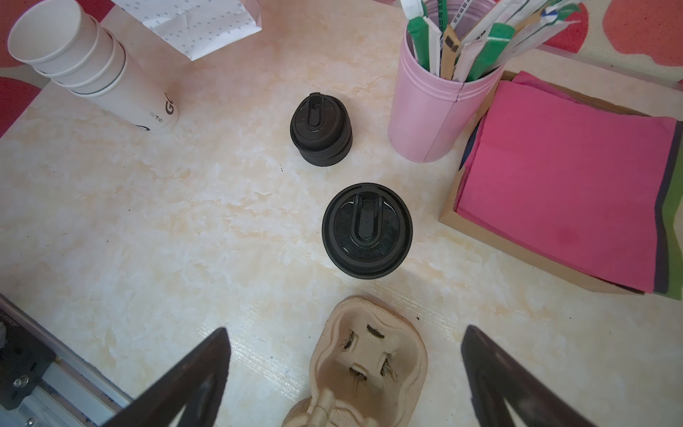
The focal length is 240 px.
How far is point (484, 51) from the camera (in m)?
0.171
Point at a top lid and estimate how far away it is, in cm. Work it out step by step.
Pixel: (318, 119)
Endpoints: (308, 149), (328, 95)
Size in the image = √((328 − 308)² + (149 − 95)²) = 58 px
Real size ≈ 7.7 cm
Distance from the camera = focal length × real size / size in the image = 240 × 7.7 / 58 = 31.9 cm
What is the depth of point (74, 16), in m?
0.267
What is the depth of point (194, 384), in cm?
7.8
